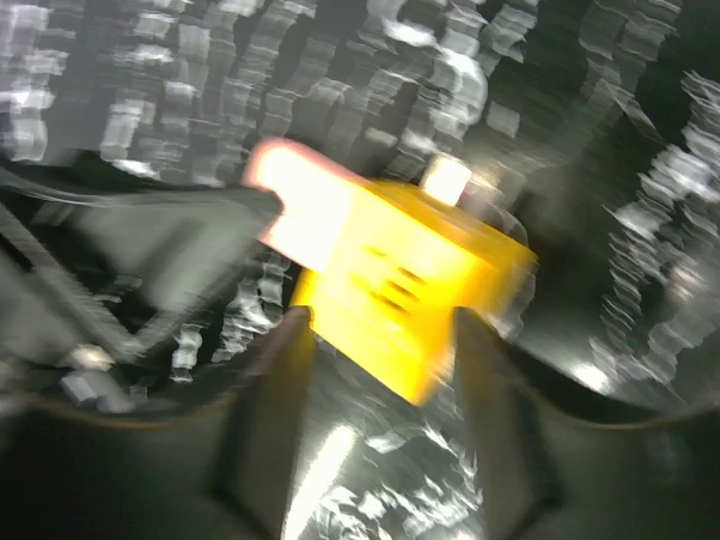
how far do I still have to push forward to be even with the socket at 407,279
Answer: 0.5 inches
